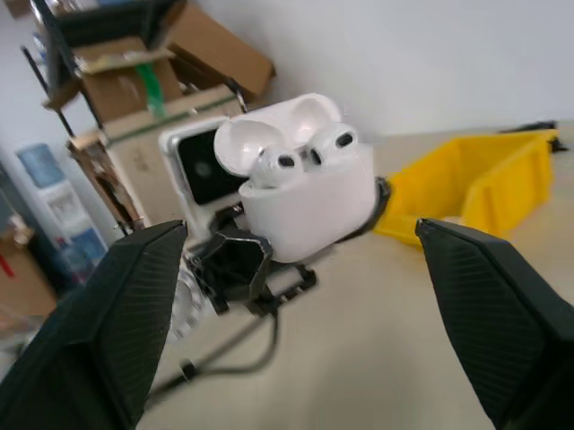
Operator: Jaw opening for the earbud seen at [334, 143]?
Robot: 22 mm.
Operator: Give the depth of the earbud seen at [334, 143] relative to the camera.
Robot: 143 mm.
